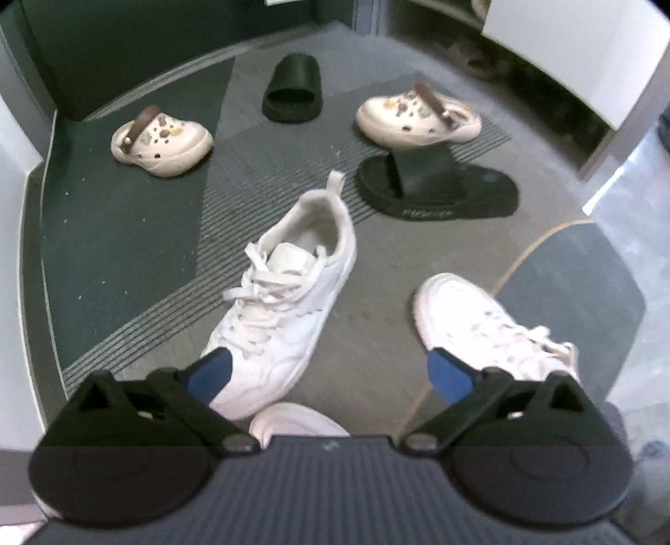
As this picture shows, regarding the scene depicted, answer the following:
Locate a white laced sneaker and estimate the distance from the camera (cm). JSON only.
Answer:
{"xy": [284, 302], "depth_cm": 28.8}

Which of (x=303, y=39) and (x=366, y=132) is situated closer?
(x=366, y=132)

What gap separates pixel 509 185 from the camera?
0.457m

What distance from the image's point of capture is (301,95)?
0.545 m

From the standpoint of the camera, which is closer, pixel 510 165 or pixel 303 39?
pixel 510 165

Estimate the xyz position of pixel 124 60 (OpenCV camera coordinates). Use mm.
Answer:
(-579, -604, 544)

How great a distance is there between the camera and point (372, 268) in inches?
16.24

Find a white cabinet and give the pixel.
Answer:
[565, 54]

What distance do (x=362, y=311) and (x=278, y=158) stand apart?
30.0 centimetres

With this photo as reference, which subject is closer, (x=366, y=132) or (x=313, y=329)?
(x=313, y=329)

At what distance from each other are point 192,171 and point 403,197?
35.9 cm

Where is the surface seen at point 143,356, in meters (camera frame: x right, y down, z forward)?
(-0.253, 0.102, 0.349)

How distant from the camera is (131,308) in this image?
1.231 ft

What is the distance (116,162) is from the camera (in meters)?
0.498

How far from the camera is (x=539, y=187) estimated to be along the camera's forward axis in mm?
502

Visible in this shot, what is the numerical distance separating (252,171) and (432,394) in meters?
0.431

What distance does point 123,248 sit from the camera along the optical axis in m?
0.415

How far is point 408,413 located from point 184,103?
763 mm

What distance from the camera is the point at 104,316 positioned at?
367 mm
